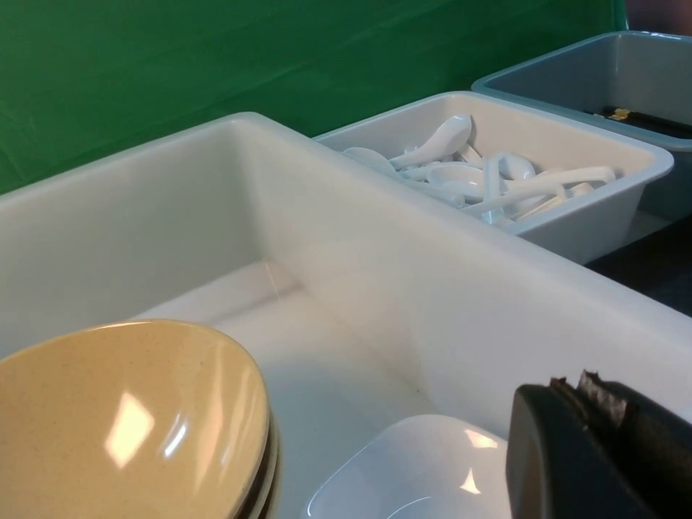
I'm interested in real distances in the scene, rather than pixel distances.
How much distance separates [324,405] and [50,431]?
0.590 feet

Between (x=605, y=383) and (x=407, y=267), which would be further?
(x=407, y=267)

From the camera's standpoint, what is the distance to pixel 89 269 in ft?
1.881

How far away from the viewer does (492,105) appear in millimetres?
665

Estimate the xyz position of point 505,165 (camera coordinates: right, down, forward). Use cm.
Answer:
(14.9, -8.8, 61.9)

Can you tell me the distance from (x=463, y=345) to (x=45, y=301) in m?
0.380

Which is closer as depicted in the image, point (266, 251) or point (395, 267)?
point (395, 267)

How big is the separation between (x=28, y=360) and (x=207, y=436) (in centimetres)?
12.5

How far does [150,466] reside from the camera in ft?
1.235

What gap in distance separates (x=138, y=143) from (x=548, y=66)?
0.456m

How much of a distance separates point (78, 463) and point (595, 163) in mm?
462

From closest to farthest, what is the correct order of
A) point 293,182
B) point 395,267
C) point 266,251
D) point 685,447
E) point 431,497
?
point 685,447, point 431,497, point 395,267, point 293,182, point 266,251

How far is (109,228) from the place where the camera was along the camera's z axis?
569 millimetres

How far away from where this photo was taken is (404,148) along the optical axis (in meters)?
0.706

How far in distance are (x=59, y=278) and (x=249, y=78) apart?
25.5cm

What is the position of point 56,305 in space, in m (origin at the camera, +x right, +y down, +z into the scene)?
(-0.257, 0.041, 0.570)

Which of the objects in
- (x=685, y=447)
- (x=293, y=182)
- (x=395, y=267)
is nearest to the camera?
(x=685, y=447)

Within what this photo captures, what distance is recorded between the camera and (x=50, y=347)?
0.392m

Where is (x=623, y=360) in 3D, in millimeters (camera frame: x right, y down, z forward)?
(115, 42, 276)

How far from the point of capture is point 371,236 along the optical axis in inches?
17.11

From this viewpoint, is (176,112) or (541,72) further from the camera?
(541,72)

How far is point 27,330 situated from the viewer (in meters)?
0.565

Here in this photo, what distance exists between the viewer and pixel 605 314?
281 mm
